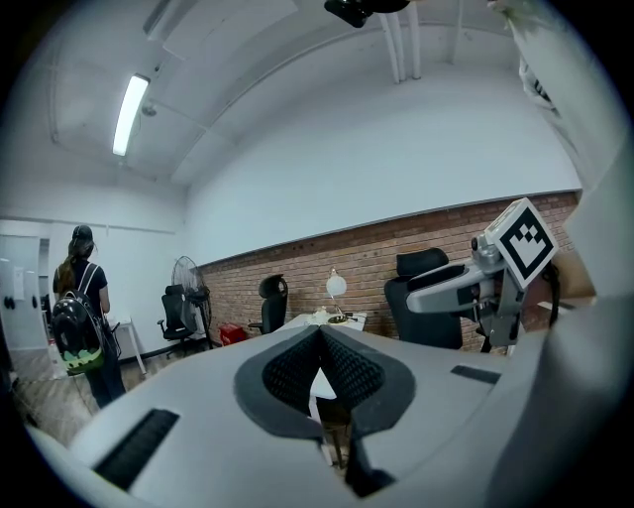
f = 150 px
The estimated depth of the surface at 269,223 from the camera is 4.5 ft.
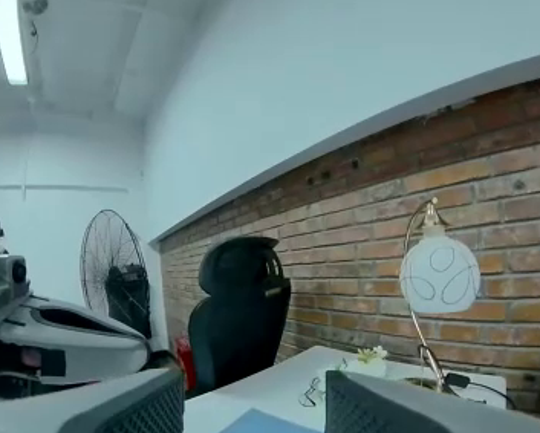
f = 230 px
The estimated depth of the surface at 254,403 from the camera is 1.4 ft.
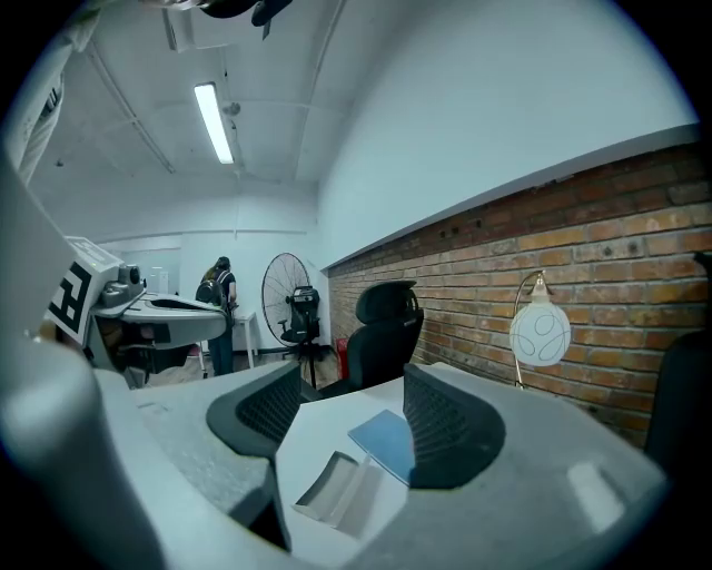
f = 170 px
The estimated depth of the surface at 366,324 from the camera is 1.9 ft.
